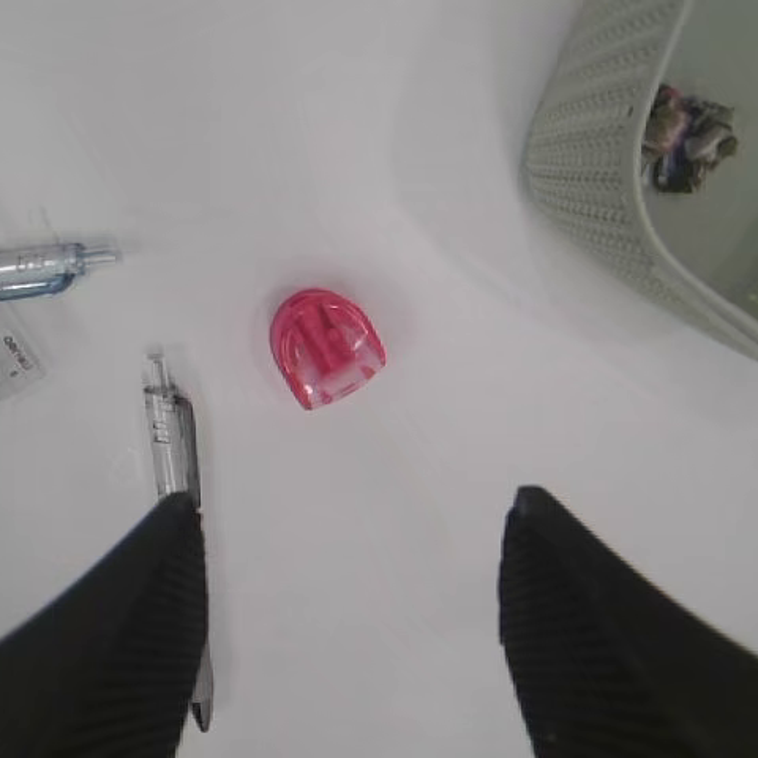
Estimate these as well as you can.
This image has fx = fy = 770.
### Is the arm lined up on the sharpener, give or take 0.02 m?
a. No
b. Yes
a

### Is the arm lined up on the basket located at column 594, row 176, give or take 0.04 m?
a. Yes
b. No
b

### The basket: how far in front of the fingers, along the direction the hand points?
a. 0.13 m
b. 0.03 m
c. 0.07 m
a

### How much reach is still needed along the approach axis to get level with the sharpener?
a. 0.25 m
b. 0.64 m
c. 0.15 m
d. 0.40 m
c

